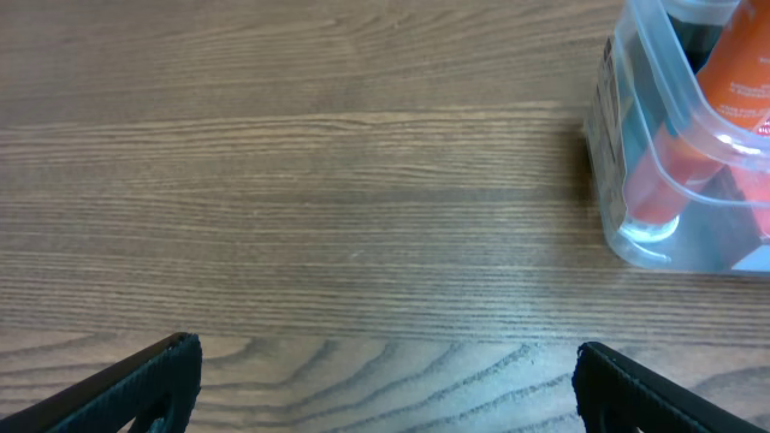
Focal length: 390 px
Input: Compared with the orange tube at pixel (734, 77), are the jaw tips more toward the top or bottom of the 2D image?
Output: bottom
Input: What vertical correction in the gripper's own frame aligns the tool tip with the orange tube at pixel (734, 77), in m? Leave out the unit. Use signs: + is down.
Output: -0.058
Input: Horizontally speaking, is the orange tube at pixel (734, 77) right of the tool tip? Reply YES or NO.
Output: YES
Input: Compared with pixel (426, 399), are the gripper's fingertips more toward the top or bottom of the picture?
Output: top
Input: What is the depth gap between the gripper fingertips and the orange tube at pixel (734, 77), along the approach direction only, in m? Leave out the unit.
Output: 0.063
